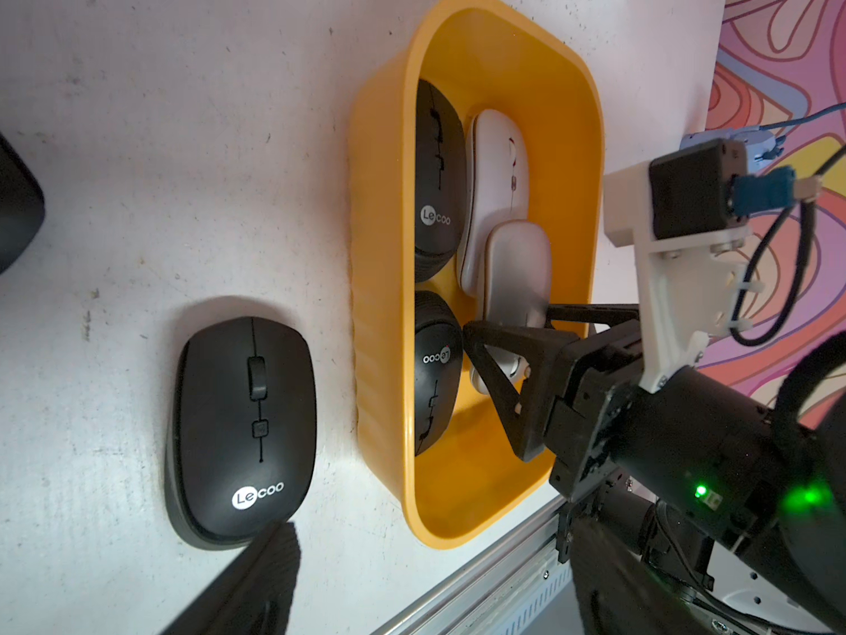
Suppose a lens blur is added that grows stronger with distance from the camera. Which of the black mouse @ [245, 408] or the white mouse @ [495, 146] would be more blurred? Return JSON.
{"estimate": "the white mouse"}

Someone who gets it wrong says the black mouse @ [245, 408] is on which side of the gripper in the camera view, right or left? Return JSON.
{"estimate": "right"}

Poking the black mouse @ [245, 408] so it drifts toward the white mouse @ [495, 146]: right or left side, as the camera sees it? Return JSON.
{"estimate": "left"}

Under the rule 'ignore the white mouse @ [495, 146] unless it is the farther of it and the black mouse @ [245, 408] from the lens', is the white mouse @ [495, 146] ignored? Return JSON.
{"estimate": "no"}

